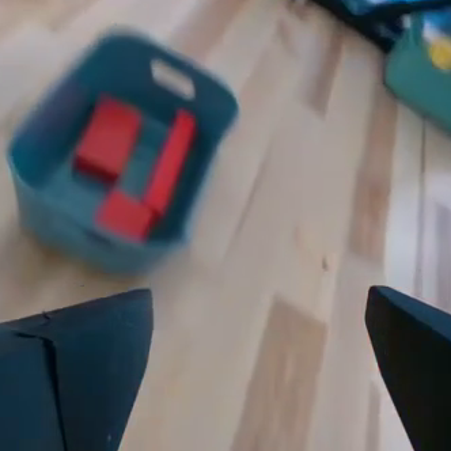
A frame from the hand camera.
Question: Which vertical direction in the frame gets the red bar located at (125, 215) over to the block located at (107, 143)?
A: down
B: up
Answer: B: up

Question: Horizontally speaking, does the red bar need to move left or right to be in the middle of the image?
A: left
B: right
Answer: B: right

Question: Is the block located at (107, 143) narrow enough to go between the gripper's fingers at their full opening of 5 centimetres?
A: No
B: Yes
Answer: B: Yes

Question: To place the block located at (107, 143) at the horizontal centre of the image, should we move it left or right?
A: right
B: left
Answer: A: right

